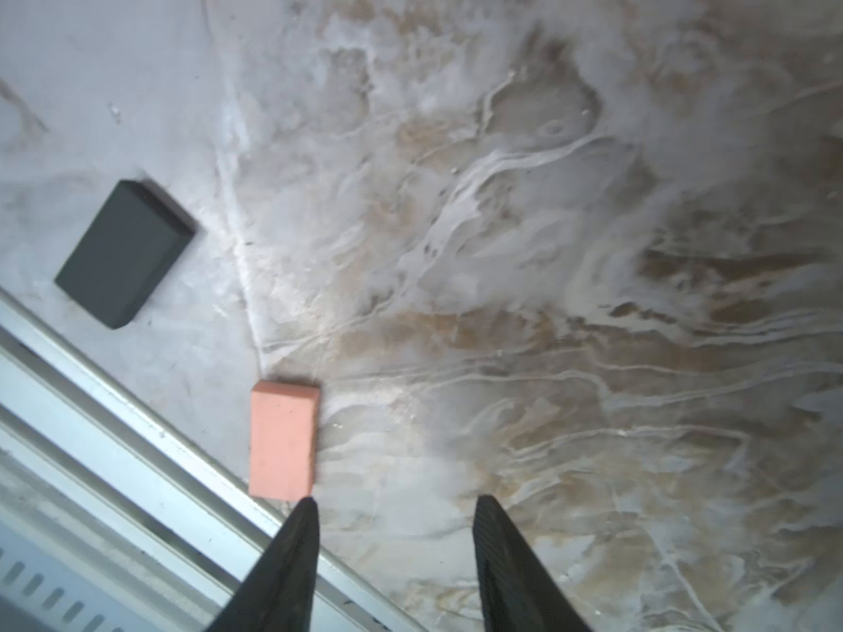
- Which would survive longer if the image were gradually cropped from the right: the pink eraser at pixel (284, 404) or the dark eraser at pixel (133, 242)?
- The dark eraser
- If the image were rotated 180 degrees in its own plane, which side of the pink eraser at pixel (284, 404) would the dark eraser at pixel (133, 242) be on, right or left?
- Right
